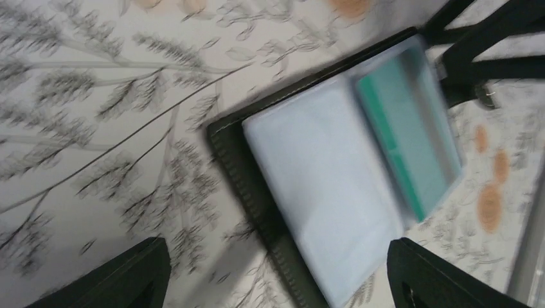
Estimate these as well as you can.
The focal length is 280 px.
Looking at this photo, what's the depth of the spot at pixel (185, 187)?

104 millimeters.

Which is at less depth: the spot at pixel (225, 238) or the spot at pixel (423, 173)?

The spot at pixel (225, 238).

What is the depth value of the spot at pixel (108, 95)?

93 millimeters.

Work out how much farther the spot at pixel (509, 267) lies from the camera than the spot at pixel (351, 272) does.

101 millimeters.

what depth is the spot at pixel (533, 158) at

268 millimeters.

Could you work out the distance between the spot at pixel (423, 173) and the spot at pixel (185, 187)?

126 millimeters.

